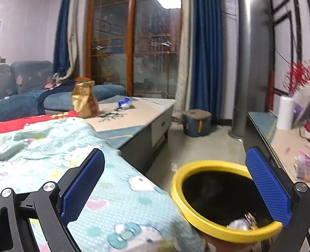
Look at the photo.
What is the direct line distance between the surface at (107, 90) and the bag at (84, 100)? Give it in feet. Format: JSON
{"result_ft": 3.4}

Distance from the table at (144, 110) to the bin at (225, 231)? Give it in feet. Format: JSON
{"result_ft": 3.9}

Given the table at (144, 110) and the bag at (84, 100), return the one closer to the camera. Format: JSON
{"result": "bag"}

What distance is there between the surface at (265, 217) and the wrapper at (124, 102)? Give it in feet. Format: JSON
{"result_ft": 4.1}

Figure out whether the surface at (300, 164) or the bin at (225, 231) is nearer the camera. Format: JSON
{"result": "bin at (225, 231)"}

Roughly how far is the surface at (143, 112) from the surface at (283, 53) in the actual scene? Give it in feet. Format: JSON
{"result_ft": 4.7}

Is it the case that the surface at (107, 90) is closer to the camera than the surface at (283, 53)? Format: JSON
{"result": false}

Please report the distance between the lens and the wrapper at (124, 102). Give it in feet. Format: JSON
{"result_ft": 4.6}

